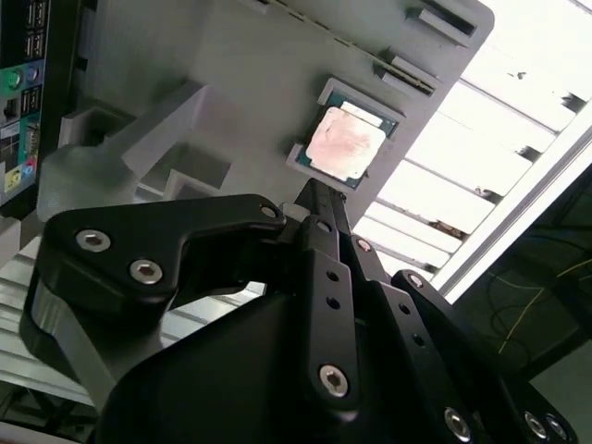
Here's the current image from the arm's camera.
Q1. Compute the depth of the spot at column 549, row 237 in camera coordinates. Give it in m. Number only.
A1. 1.203

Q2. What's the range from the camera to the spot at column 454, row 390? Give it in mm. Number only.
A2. 74

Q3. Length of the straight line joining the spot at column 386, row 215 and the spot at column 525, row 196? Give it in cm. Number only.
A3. 10.7

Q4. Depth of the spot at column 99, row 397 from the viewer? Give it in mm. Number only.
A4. 64

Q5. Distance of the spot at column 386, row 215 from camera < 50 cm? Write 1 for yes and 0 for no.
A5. 1

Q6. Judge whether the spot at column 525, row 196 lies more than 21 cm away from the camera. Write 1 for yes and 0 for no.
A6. 1

